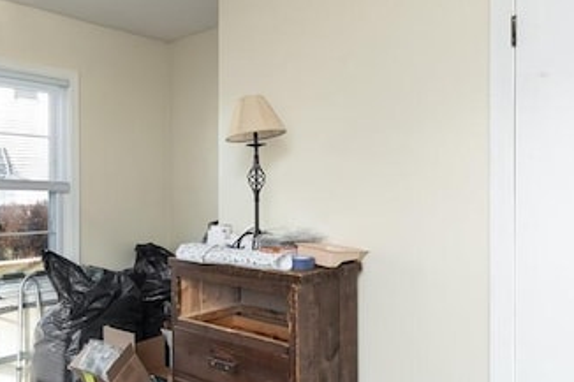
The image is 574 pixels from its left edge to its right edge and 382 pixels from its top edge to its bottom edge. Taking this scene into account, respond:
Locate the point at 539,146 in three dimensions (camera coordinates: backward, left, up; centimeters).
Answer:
(-182, -82, 15)

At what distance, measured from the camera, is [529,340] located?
72.8 inches

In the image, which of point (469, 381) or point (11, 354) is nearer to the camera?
point (469, 381)

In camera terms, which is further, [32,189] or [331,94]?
[32,189]

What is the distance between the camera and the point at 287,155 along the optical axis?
244 cm

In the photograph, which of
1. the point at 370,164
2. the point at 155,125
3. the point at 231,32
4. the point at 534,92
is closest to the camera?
the point at 534,92

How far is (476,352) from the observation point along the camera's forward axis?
6.36 feet

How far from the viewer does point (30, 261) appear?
310cm

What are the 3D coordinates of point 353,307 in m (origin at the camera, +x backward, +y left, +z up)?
(-2.17, -0.26, -0.49)

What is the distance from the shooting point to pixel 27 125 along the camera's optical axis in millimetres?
3095

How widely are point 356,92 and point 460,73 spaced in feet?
1.38

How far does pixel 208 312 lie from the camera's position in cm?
231

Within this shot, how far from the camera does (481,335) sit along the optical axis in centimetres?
193

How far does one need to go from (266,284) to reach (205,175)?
1.87 m

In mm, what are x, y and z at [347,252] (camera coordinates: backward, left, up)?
(-2068, -228, -246)

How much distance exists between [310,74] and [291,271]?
3.15 feet

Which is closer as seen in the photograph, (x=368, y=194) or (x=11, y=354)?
(x=368, y=194)

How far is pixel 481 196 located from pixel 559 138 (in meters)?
0.30

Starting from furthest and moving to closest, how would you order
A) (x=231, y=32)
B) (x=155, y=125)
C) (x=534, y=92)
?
(x=155, y=125) → (x=231, y=32) → (x=534, y=92)

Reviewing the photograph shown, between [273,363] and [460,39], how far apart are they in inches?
54.1

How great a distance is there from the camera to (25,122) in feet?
10.1

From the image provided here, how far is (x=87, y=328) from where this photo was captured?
2593 millimetres

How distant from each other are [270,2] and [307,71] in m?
0.43
